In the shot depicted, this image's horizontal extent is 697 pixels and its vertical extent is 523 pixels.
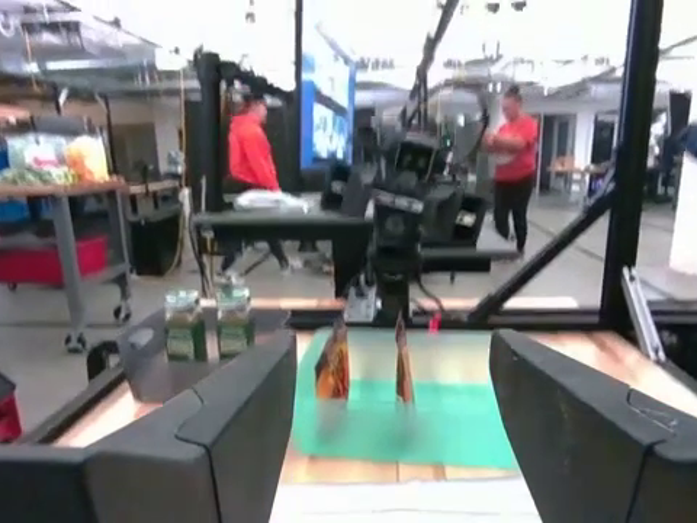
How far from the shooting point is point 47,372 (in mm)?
2589

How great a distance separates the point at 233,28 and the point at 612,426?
5.119 metres

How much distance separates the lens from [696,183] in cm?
413.7

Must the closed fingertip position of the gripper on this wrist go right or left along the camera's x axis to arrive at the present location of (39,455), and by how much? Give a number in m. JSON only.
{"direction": "left", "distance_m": 0.035}

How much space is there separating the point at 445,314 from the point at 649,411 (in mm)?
750

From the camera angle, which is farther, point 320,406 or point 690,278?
point 690,278

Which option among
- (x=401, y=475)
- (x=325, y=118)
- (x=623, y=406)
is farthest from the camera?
(x=325, y=118)

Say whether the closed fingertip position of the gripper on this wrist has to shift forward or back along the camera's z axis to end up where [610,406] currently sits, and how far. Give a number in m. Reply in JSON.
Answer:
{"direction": "back", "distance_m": 0.041}

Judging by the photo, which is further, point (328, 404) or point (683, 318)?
point (683, 318)

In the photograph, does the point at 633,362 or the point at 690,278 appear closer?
the point at 633,362

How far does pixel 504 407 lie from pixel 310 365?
0.412 meters

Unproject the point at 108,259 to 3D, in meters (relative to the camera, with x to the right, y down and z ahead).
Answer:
(-1.712, -0.015, 3.349)

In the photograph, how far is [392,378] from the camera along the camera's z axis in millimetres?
617

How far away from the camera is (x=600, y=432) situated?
6.6 cm

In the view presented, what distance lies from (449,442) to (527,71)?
195.33 inches

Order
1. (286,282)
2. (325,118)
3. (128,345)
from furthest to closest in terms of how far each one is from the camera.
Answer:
(286,282) → (325,118) → (128,345)

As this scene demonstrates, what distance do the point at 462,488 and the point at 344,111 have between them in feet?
4.220

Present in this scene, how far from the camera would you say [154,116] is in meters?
5.153

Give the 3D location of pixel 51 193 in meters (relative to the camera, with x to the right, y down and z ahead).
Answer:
(-1.729, -0.392, 2.733)

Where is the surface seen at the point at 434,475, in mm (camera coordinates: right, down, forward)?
(79, 197, 429)

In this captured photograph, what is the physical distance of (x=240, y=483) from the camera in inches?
2.75

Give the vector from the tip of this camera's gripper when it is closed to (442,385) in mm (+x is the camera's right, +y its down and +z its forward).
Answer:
(109, 139, 492)

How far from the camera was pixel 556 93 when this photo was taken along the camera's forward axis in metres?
4.692

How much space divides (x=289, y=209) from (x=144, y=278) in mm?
3242

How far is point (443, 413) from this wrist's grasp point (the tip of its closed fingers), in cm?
34.9

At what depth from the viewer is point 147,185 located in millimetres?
4748

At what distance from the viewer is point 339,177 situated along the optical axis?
1.850 feet
